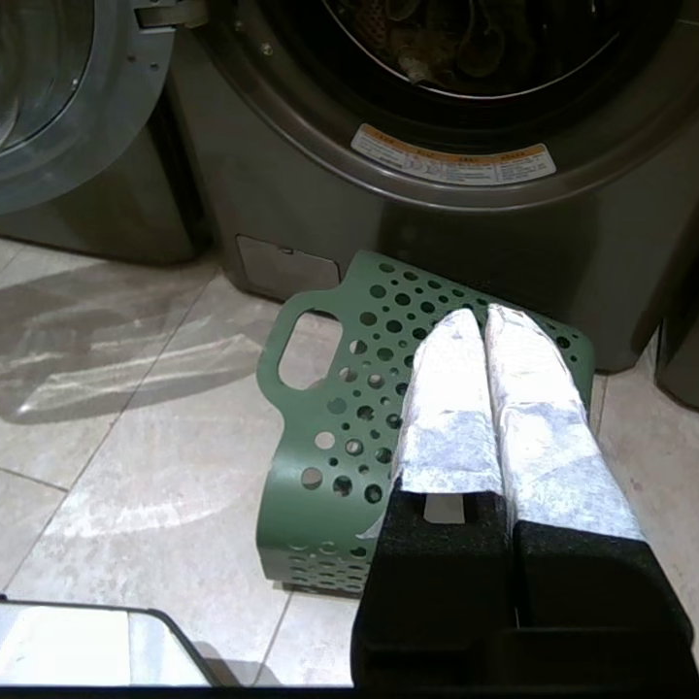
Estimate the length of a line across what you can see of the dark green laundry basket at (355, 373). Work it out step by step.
Actual span ≈ 38.5 cm
Edge pixels: (265, 572), (406, 264)
Span in the image = √((406 - 265)² + (572 - 264)²) = 339 px
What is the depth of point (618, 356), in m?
0.947
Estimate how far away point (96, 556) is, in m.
0.798
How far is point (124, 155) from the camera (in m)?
0.878
